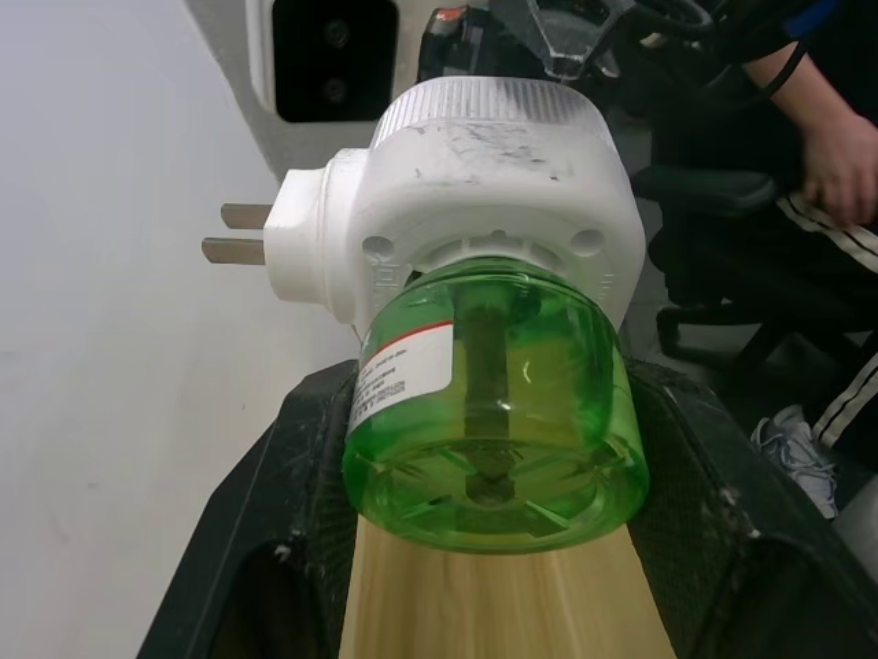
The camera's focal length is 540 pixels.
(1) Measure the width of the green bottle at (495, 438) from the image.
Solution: approx. 37 mm
